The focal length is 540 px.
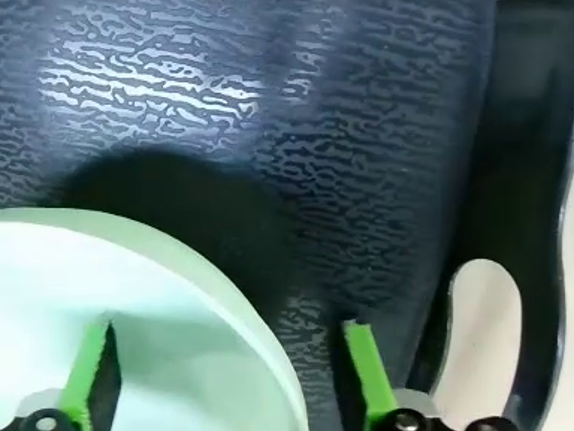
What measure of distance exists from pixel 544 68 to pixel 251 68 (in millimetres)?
75

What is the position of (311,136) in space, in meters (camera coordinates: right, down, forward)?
(0.007, -0.021, 0.142)

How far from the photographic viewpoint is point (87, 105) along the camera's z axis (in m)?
0.139

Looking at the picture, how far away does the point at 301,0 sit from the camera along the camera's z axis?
13.0cm

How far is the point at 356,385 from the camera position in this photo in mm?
120

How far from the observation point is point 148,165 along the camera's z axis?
0.475 ft

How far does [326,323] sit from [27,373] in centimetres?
9.4

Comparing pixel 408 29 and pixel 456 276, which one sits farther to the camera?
pixel 456 276

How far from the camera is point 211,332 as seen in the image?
0.434 ft

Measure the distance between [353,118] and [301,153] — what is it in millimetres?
17

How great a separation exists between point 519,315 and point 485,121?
0.065m

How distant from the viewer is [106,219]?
12.3 centimetres

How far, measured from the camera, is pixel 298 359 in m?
0.167

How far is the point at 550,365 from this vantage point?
5.06 inches

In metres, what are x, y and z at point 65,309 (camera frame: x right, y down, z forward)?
(-0.061, 0.027, 0.141)

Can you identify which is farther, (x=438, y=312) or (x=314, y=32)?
(x=438, y=312)

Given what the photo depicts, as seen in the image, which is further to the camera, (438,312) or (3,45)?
(438,312)

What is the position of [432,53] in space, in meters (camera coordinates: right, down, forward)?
(0.039, -0.042, 0.135)

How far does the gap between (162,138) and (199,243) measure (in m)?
0.032

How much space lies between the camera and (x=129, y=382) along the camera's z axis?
0.147m
